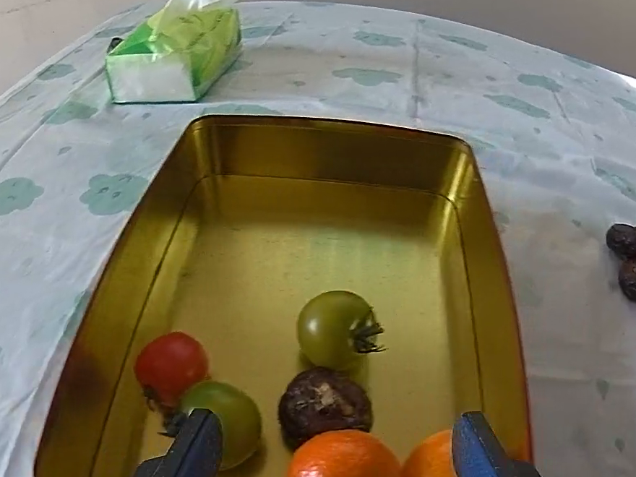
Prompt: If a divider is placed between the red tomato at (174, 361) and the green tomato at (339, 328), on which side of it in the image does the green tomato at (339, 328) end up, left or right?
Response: Right

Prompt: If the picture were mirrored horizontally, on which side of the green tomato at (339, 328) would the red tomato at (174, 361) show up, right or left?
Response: Right

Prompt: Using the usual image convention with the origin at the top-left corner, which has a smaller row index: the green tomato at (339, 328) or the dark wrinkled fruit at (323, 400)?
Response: The green tomato

